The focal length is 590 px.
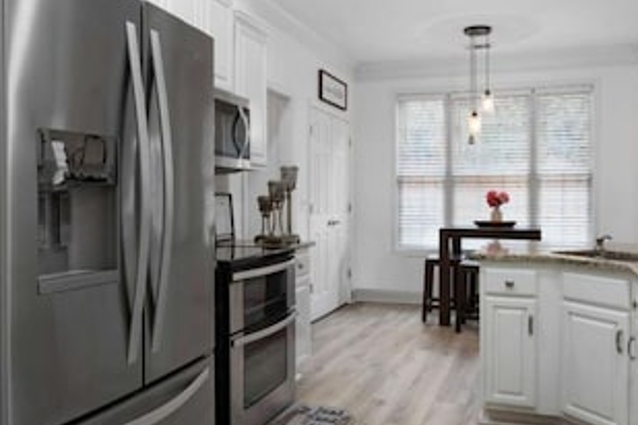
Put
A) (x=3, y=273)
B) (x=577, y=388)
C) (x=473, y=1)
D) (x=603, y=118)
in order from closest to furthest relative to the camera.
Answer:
(x=3, y=273) < (x=577, y=388) < (x=473, y=1) < (x=603, y=118)

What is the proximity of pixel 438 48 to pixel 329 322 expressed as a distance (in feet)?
10.1

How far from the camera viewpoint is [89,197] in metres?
1.60

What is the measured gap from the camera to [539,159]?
635 cm

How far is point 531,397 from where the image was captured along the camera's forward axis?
299 cm

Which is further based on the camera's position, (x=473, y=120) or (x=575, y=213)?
(x=575, y=213)

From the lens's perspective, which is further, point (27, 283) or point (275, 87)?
point (275, 87)

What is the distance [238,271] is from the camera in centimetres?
281

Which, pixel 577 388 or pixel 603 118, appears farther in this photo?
pixel 603 118

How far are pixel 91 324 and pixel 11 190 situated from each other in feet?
1.34

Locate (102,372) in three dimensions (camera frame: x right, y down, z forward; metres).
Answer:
(-0.57, 0.42, 1.61)

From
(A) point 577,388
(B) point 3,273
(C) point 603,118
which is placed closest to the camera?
(B) point 3,273

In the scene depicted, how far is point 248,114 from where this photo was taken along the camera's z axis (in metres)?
3.89

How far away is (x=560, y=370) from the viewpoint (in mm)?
2919

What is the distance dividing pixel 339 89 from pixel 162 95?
15.8 feet

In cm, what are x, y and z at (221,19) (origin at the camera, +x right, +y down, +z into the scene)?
(-58, -118, 364)

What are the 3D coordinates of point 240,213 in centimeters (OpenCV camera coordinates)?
(-58, 1, 449)

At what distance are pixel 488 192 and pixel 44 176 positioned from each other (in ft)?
18.2

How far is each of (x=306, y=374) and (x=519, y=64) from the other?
4213mm

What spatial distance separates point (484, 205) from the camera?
21.5 ft

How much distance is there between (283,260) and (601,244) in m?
1.78

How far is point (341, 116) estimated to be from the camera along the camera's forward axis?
6.52 metres

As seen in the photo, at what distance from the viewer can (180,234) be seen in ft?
6.34
